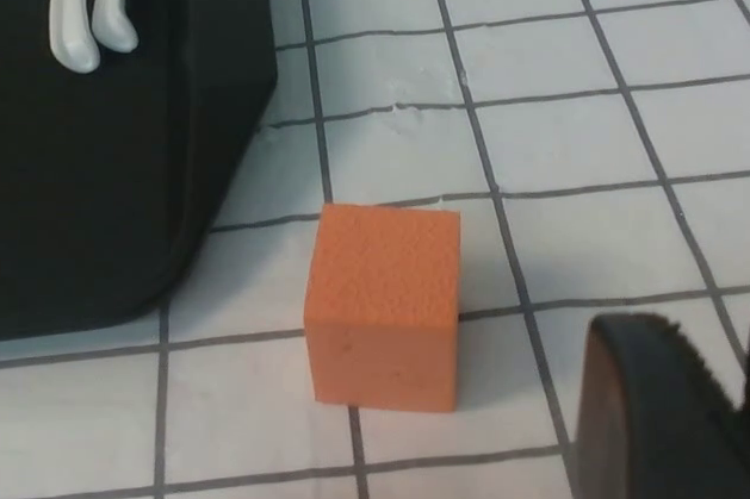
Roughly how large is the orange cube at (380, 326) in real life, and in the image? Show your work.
True span ≈ 4.7 cm
Endpoints: (378, 408), (384, 206)
Apparent span = √((384 - 378)² + (408 - 206)²) = 202 px
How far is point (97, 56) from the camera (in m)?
0.347
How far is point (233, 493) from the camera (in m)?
0.240
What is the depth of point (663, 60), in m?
0.328
